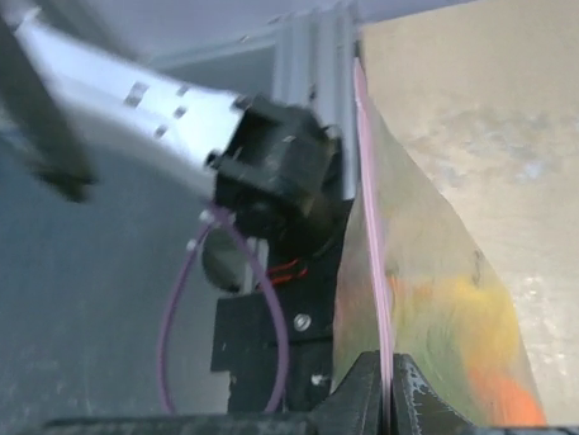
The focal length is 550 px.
How far is pixel (575, 57) located from pixel (18, 360)? (in metres) about 0.602 m
Is pixel (237, 145) less than 0.9 m away from where the picture was taken? yep
Quick one: depth of pixel (18, 360)? (in metres) about 0.560 m
Camera-to-pixel (300, 135) range? (in metres) about 0.395 m
In three-dimensional space, how far apart are pixel (300, 135) and pixel (340, 107)? (in metres) about 0.193 m
How far from the camera would you say pixel (575, 57) is? (in metres) about 0.496 m
What's the range from the camera to pixel (169, 387)? (in metres) about 0.486 m
